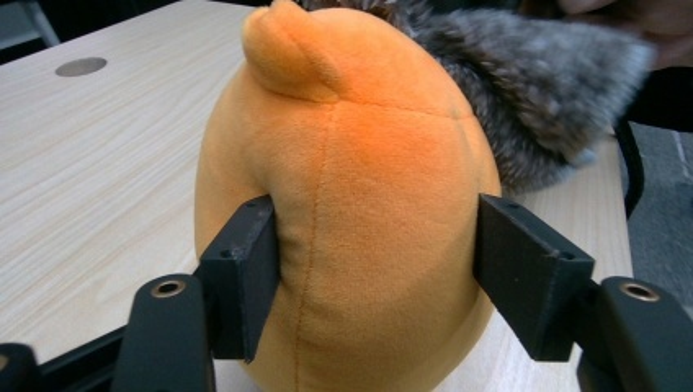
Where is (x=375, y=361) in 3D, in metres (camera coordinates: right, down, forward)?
(0.007, 0.039, 0.083)

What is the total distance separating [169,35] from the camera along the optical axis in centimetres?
44.5

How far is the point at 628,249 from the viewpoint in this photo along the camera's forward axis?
0.203 metres

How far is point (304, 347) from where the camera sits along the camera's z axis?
8.4cm

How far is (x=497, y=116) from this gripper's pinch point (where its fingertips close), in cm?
6.0

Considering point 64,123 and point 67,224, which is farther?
point 64,123

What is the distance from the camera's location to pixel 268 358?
0.092m

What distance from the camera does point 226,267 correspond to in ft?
0.211

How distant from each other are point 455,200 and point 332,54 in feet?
0.144

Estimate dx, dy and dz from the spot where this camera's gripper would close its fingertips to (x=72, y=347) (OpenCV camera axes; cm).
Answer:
(-13.7, 6.3, 5.1)

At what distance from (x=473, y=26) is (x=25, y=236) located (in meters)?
0.267

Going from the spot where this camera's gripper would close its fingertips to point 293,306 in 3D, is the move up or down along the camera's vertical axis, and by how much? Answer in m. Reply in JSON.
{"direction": "down", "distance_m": 0.018}

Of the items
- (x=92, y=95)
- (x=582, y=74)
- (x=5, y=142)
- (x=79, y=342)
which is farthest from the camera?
(x=92, y=95)

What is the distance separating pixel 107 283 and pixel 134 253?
0.020 m

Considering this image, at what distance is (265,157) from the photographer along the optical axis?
0.085m

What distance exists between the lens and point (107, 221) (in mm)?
220

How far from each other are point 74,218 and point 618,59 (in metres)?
0.286

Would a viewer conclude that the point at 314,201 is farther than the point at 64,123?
No

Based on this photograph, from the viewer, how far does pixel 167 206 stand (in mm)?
229

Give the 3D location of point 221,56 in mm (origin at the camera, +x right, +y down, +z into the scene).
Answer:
(-140, -157, 397)

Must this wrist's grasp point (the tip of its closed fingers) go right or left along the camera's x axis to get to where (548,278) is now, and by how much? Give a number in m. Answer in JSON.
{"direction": "right", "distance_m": 0.029}

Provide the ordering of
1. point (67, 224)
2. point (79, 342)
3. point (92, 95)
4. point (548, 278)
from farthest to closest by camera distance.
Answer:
1. point (92, 95)
2. point (67, 224)
3. point (79, 342)
4. point (548, 278)

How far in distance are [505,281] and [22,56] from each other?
2149 mm

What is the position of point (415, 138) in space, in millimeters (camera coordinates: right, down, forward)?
(16, -13, 81)

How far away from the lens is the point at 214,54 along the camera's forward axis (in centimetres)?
39.9

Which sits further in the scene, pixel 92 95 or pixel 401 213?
pixel 92 95
